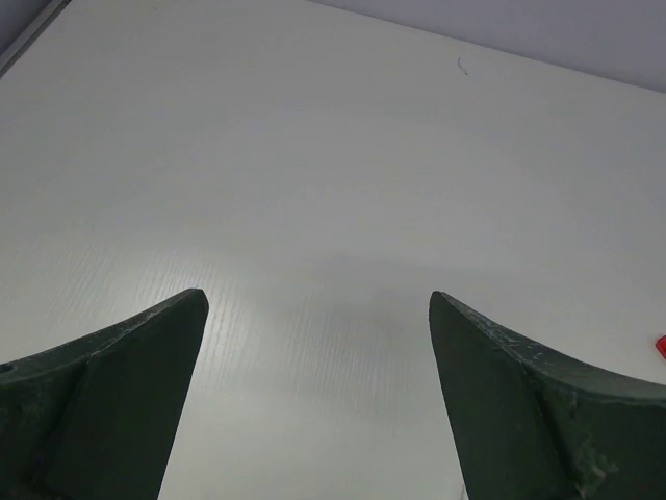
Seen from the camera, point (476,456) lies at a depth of 9.9 cm.
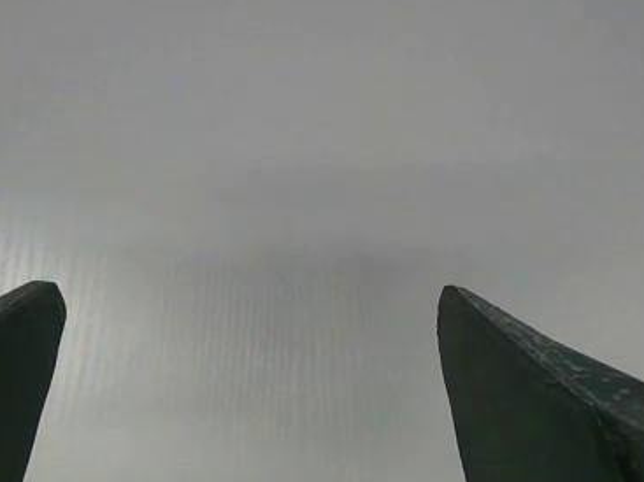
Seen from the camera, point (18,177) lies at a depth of 31.6 cm.
